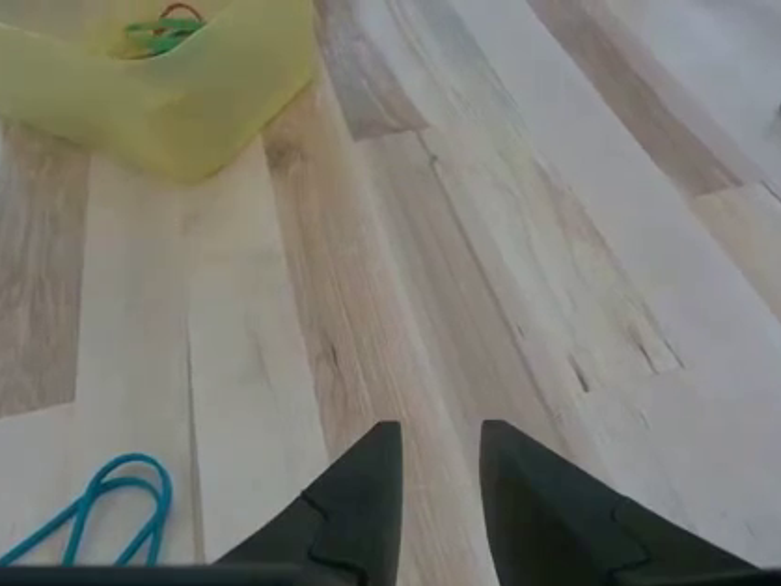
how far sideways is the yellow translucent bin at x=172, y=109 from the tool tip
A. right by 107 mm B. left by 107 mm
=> B.
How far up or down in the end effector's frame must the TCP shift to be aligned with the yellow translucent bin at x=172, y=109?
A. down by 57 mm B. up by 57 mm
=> B.
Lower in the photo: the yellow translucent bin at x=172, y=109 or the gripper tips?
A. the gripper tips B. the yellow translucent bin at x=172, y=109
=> A.
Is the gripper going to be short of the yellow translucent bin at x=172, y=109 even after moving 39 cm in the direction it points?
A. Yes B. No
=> B.
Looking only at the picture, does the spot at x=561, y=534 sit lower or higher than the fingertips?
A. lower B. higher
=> A.
